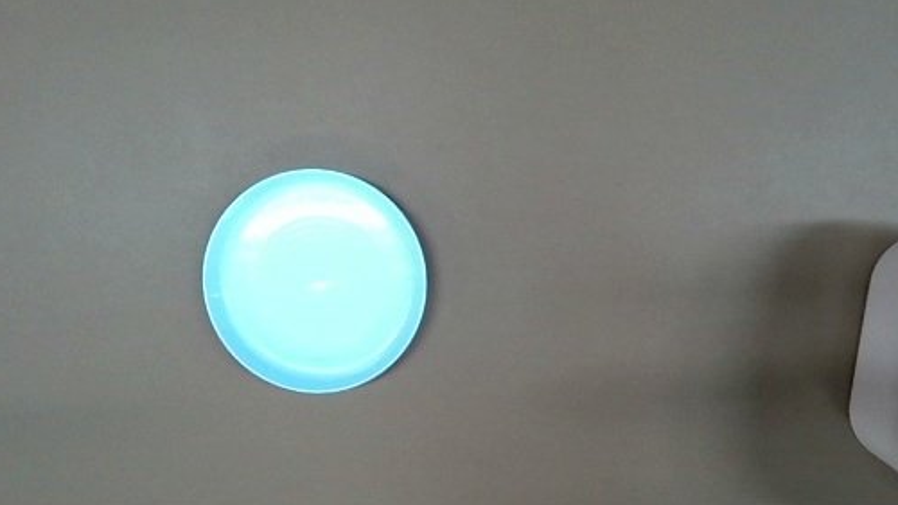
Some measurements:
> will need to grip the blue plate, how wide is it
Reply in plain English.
The physical width of the blue plate comes out to 18.6 cm.
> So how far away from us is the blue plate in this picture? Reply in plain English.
The distance from the camera to the blue plate is 58.8 cm.
